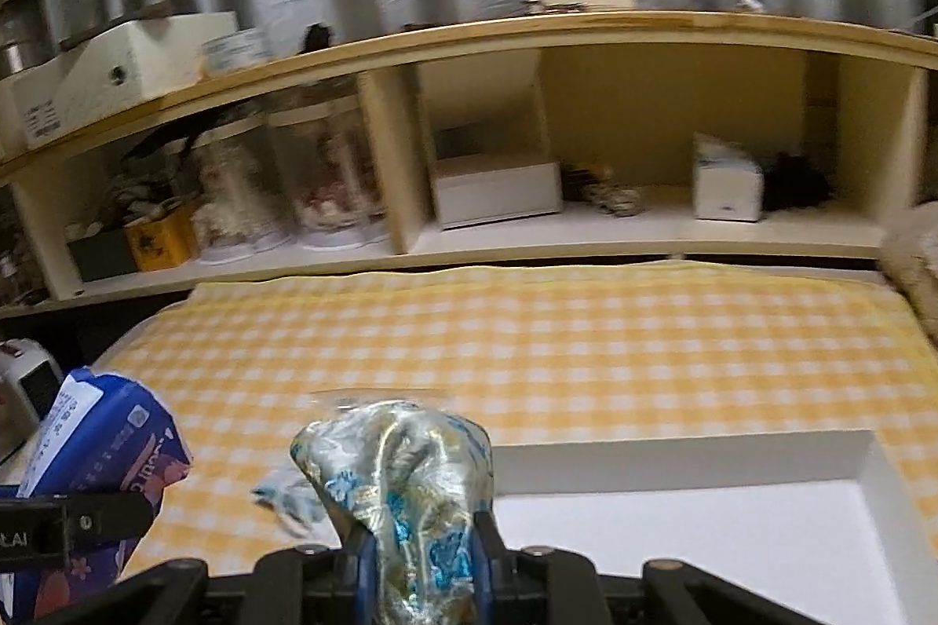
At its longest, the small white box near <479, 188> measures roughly 177 mm.
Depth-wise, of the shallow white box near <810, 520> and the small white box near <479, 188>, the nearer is the shallow white box.
